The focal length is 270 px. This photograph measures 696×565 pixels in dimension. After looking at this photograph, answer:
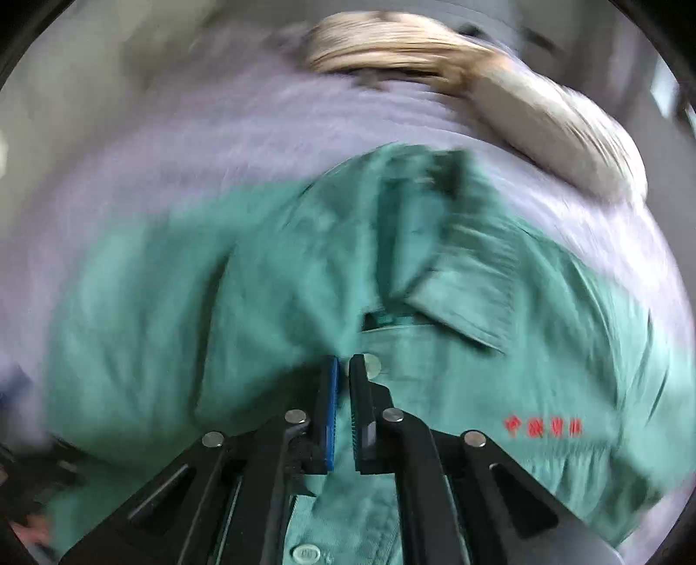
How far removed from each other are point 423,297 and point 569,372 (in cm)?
12.9

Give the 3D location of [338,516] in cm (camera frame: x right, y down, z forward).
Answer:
(-0.5, 11.7, 10.5)

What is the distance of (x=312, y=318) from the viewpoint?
0.426 ft

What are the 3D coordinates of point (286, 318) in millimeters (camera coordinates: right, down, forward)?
(-30, 12, 131)

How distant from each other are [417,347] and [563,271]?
0.150m

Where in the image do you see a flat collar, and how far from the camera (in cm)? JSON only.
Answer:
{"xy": [452, 296], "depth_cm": 15.4}

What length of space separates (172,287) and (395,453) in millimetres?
182

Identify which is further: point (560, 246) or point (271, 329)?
point (560, 246)

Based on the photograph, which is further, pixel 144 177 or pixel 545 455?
pixel 144 177

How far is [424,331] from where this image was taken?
0.490 feet

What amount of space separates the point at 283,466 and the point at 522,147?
416 millimetres

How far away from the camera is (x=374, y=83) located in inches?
13.86

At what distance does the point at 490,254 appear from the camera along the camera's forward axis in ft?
0.539

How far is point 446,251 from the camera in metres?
0.169

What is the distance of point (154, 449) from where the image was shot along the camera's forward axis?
11.4 centimetres

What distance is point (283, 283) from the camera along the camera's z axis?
0.451 feet

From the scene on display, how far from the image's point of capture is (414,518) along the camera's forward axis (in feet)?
0.127

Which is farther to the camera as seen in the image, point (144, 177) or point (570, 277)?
point (144, 177)
